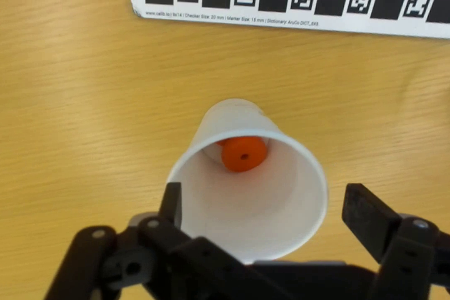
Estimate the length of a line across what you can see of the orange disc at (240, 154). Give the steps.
Actual size ~ 3.8 cm
Opposite edges: (220, 157), (267, 151)
Size in pixels = sqrt((267 - 220)**2 + (157 - 151)**2) = 47 px
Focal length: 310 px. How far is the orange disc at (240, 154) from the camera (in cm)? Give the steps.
Depth = focal length * actual size / size in pixels = 310 * 3.8 / 47 = 25.1 cm
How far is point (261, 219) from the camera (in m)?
0.211
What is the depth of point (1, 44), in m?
0.237
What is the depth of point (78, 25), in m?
0.230
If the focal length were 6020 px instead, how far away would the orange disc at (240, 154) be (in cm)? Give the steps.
Depth = focal length * actual size / size in pixels = 6020 * 3.8 / 47 = 486.7 cm
